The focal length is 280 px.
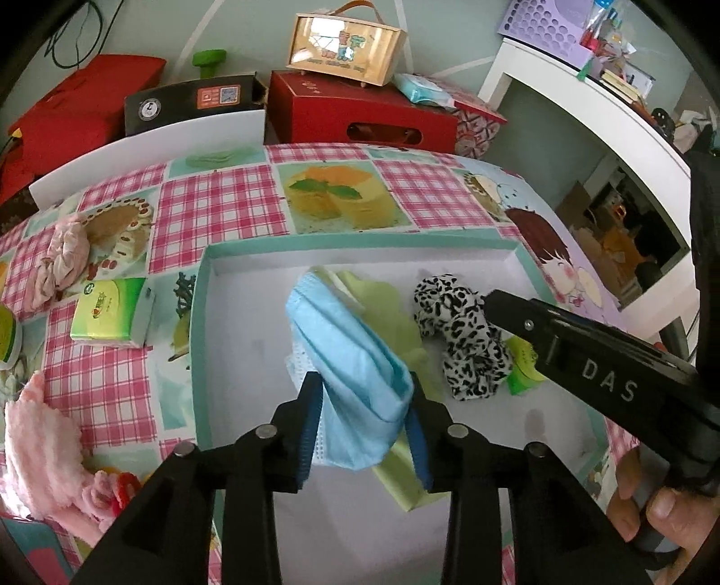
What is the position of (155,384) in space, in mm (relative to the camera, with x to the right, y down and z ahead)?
(-129, 47, 135)

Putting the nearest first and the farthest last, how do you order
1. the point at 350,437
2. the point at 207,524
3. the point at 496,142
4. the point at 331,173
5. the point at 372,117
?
the point at 207,524 → the point at 350,437 → the point at 331,173 → the point at 372,117 → the point at 496,142

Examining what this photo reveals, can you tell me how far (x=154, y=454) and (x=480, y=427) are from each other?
21.4 centimetres

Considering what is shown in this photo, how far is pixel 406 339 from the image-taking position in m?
0.185

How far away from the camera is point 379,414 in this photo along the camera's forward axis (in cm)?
10.3

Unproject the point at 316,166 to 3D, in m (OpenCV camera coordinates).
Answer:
(-0.047, -0.158, 0.274)

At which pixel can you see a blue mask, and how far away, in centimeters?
[355, 360], 11.6 centimeters

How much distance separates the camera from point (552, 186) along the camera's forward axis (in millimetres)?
1094

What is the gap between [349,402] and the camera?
112 mm

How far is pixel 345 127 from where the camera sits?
368mm

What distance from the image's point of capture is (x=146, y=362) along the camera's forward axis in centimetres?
14.0

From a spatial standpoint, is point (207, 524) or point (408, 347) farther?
point (408, 347)

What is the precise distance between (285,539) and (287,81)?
58.5 cm

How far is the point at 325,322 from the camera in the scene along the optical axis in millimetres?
131

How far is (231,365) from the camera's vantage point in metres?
0.153

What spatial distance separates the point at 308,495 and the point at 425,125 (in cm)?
55.0

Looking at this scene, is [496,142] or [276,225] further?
[496,142]

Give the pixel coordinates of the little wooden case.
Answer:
(344, 43)

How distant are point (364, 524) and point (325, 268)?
175 mm

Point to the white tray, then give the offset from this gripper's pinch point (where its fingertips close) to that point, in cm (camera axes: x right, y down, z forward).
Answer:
(252,269), offset (-7.6, -6.3, 5.7)
